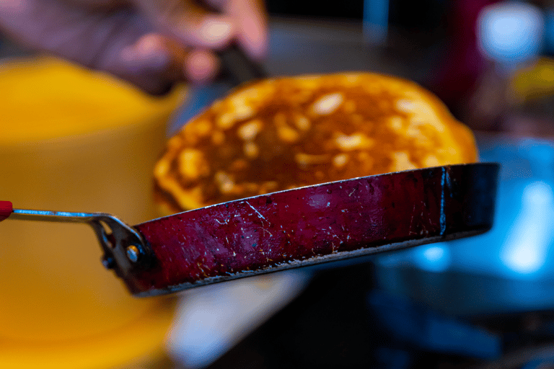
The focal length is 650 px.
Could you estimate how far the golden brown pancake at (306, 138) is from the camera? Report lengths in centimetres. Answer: 25.1 centimetres
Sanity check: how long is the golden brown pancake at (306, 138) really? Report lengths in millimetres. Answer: 120 millimetres
